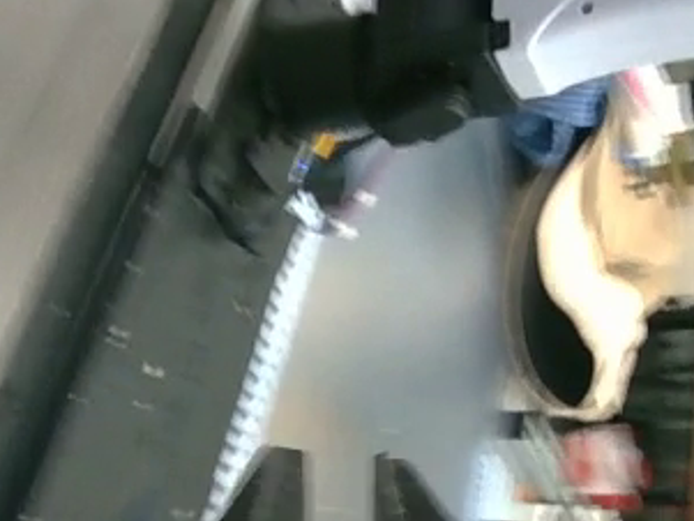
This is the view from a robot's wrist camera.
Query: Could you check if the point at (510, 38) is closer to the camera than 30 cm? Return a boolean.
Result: false
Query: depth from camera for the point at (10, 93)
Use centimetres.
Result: Relative to the camera, the point at (10, 93) sits at a depth of 36.2 cm.
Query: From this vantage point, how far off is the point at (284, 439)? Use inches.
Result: The distance from the camera to the point at (284, 439) is 20.4 in.
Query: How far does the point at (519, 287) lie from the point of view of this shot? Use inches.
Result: In camera coordinates, the point at (519, 287) has a depth of 34.8 in.
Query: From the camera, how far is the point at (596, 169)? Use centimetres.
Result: The distance from the camera to the point at (596, 169) is 93.1 cm.
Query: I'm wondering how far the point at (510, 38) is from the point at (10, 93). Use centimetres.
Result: The real-world distance between the point at (10, 93) and the point at (510, 38) is approximately 22.0 cm.
